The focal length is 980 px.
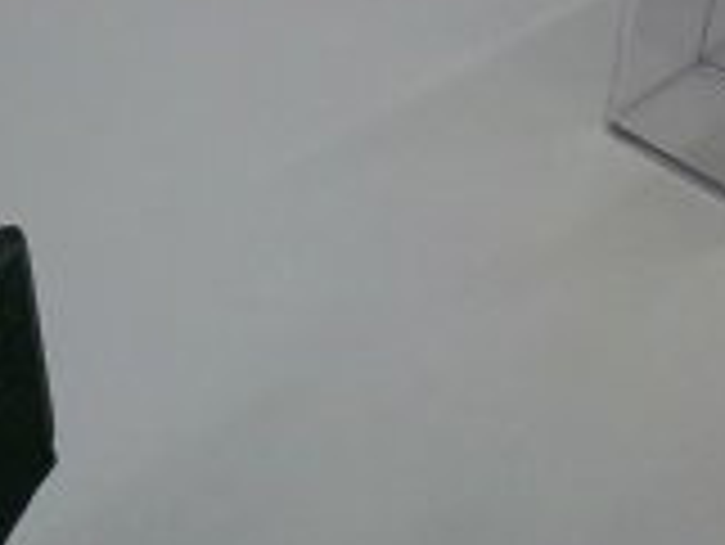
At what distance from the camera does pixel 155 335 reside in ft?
0.688

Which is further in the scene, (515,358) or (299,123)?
(299,123)

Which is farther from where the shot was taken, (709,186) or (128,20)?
(128,20)

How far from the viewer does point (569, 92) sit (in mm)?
268

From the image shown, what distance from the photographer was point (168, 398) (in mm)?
197

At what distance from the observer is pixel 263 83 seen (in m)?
0.276

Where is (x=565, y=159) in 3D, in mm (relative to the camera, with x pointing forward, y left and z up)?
(246, -51, 28)

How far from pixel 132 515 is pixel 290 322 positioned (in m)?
0.054

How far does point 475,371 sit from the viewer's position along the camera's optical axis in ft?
0.648

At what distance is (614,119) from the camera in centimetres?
25.1

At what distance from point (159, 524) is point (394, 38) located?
16.9 cm

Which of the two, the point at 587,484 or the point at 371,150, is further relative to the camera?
the point at 371,150

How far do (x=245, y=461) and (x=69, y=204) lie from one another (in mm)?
92

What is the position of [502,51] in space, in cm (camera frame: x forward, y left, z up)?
(28.4, -4.1, 6.4)

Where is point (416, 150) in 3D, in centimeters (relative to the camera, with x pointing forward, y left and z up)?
(25.2, -1.4, 3.1)

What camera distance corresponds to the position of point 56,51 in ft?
0.962

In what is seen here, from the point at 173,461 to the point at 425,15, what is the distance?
170 millimetres

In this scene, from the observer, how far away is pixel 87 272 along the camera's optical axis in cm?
22.5

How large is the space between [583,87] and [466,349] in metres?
0.102

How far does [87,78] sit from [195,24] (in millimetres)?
39

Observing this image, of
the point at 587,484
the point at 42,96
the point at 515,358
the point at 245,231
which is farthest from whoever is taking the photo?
the point at 42,96

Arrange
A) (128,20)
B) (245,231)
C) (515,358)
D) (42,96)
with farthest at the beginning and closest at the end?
1. (128,20)
2. (42,96)
3. (245,231)
4. (515,358)

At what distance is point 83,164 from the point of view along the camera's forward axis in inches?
10.01
